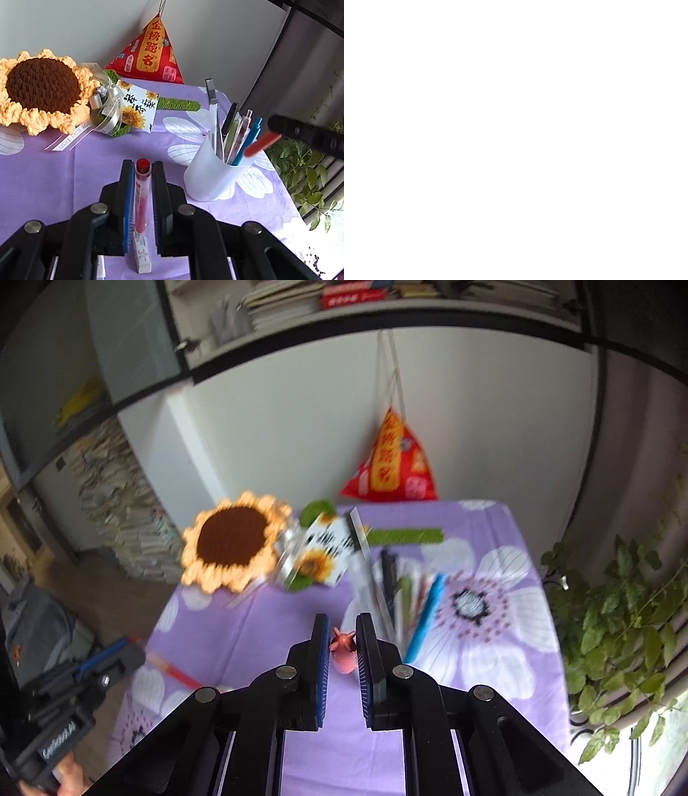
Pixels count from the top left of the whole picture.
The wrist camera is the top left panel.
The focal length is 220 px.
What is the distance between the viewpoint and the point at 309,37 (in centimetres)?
69.3

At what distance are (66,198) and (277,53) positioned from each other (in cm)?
99.9

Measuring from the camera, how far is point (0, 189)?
214 mm

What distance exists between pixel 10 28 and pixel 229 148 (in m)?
0.658

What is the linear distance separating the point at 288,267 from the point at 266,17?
0.883 metres

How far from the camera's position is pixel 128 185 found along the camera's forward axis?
0.319ft

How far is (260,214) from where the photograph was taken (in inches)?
13.48

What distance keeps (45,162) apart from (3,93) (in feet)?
0.433

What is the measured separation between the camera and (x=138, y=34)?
60.4 centimetres

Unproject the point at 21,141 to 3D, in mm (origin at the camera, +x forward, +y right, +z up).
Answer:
(275, -231, -9)

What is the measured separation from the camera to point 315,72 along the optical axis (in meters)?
0.695

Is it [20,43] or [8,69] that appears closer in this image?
[8,69]

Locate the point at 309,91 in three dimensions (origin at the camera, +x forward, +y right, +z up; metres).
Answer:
(0.738, 0.569, 0.173)

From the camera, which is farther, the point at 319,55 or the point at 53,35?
the point at 319,55

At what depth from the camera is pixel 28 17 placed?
1.430 ft

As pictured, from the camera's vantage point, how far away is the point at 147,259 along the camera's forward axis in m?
0.231

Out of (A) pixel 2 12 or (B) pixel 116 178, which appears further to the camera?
(A) pixel 2 12
